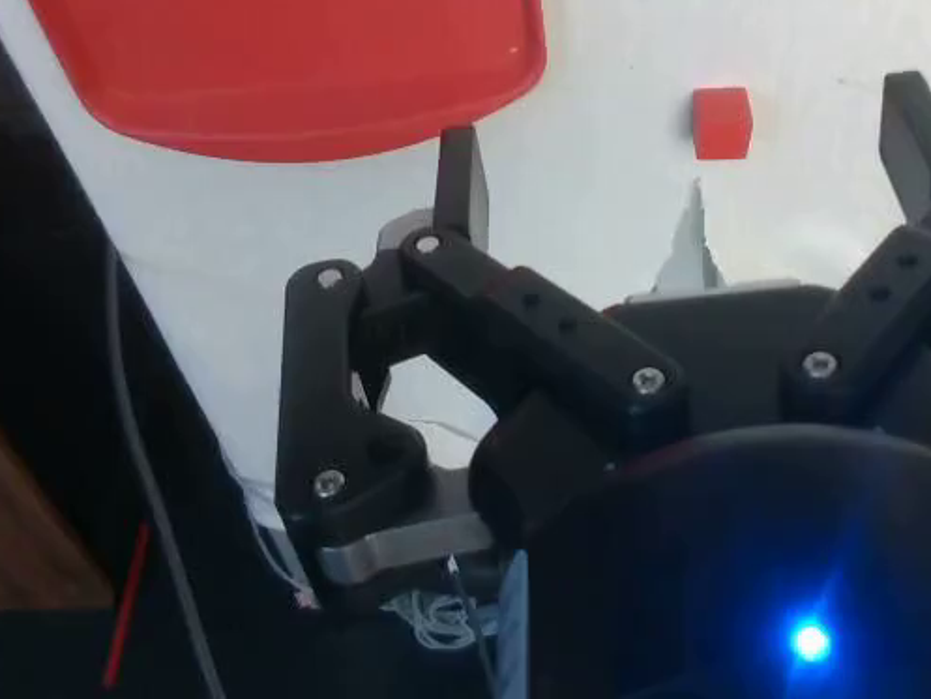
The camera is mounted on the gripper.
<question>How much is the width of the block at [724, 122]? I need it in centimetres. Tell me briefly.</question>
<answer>Close to 3.1 centimeters.</answer>
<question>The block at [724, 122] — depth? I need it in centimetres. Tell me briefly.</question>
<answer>62.5 centimeters, roughly.</answer>
